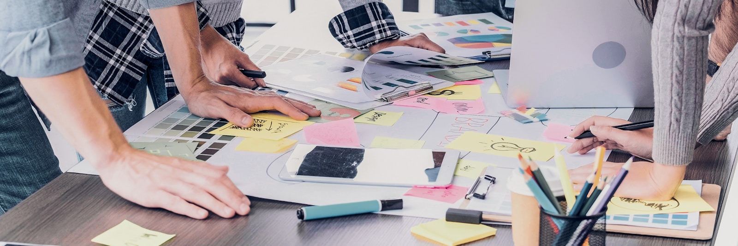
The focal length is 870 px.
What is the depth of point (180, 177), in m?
1.13
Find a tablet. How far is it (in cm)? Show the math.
Pixel: (371, 166)
Edge pixels: (285, 163), (455, 168)
Size in the image = √((455 - 285)² + (168 - 163)²) = 170 px
True size ≈ 23.2 cm
Distance = focal length × true size / size in the image = 870 × 23.2 / 170 = 118.7 cm
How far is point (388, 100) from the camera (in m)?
1.47
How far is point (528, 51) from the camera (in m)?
1.39
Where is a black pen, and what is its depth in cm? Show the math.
Pixel: (622, 128)
Edge pixels: (574, 137), (652, 123)
Size in the image = √((652 - 574)² + (137 - 123)²) = 79 px
True size ≈ 11.1 cm
Distance = focal length × true size / size in the image = 870 × 11.1 / 79 = 122.2 cm
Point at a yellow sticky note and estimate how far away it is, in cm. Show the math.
Pixel: (503, 146)
Edge pixels: (449, 143), (565, 146)
Size in the image = √((565 - 449)² + (146 - 143)²) = 116 px
True size ≈ 16.9 cm
Distance = focal length × true size / size in the image = 870 × 16.9 / 116 = 126.7 cm
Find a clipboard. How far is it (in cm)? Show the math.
Pixel: (698, 235)
Edge pixels: (459, 206), (716, 217)
Size in the image = √((716 - 459)² + (217 - 206)²) = 257 px
True size ≈ 30.2 cm
Distance = focal length × true size / size in the image = 870 × 30.2 / 257 = 102.2 cm
